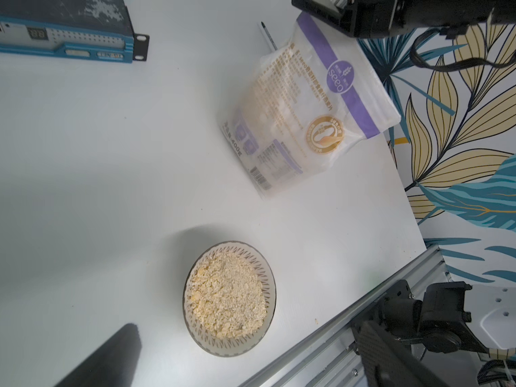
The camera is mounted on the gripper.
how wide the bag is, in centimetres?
13.8
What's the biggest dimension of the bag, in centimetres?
20.5
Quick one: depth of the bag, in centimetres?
25.4
